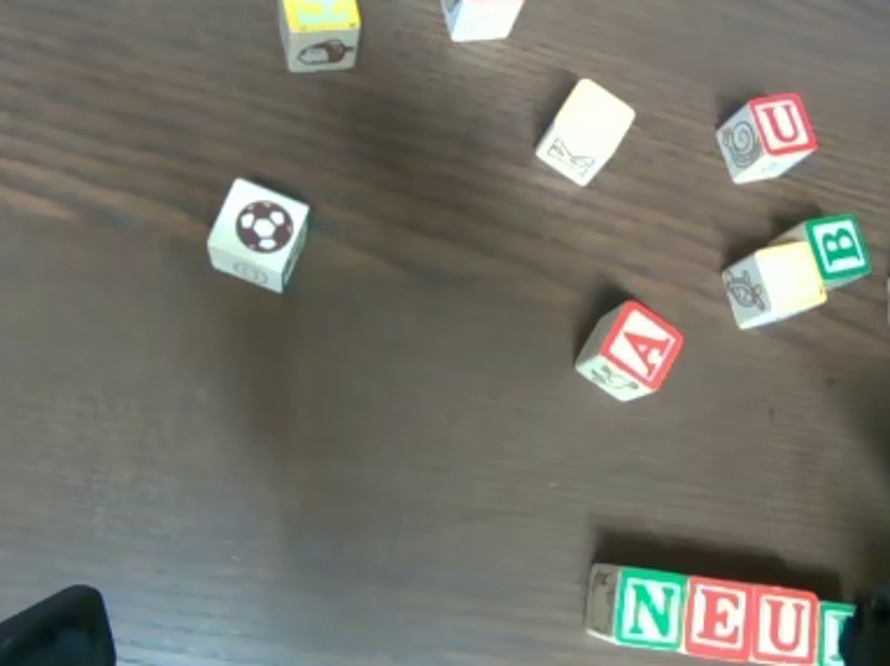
If the image's left-right axis were reversed, which side of the wooden cube located at (257,238) would the J-marked block located at (634,343) be on: right or left?
left
If the J-marked block located at (634,343) and the wooden cube located at (257,238) traded places, would the J-marked block located at (634,343) then be on the left or right of the wooden cube located at (257,238) in the photo?
left
